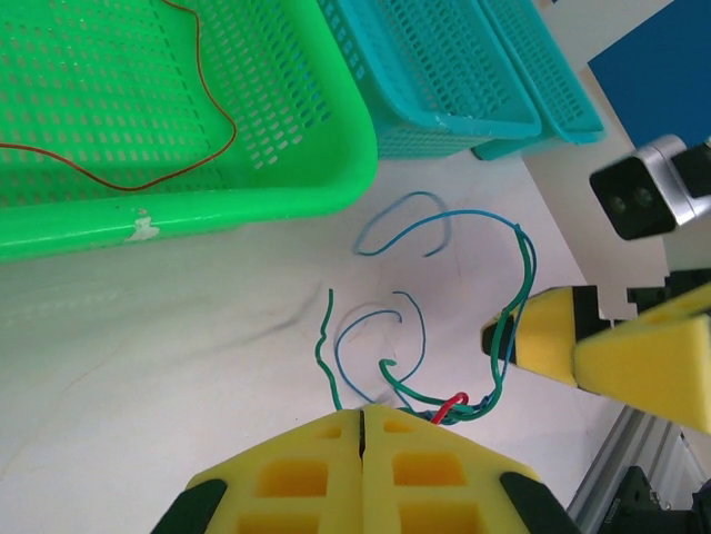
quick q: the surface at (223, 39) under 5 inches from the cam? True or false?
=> False.
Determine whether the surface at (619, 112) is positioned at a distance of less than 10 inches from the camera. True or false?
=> False.
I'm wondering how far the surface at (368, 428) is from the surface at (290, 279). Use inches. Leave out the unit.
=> 8.9
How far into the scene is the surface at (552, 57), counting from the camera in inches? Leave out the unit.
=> 26.1
